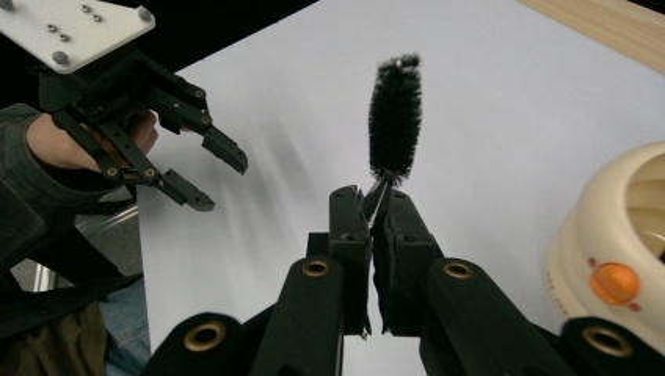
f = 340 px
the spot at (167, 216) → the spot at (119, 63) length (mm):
176
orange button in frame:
Yes
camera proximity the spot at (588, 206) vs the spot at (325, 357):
spot at (325, 357)
